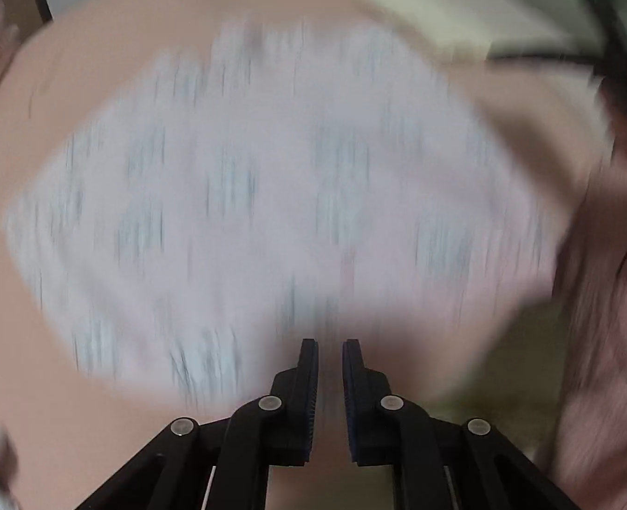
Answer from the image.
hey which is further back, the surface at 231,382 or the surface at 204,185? The surface at 204,185
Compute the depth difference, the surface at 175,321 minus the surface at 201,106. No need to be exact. -0.03 meters
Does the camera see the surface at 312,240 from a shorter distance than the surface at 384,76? Yes
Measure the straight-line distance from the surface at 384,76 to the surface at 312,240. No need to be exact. 0.13 meters
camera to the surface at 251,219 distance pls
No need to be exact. 0.13 meters
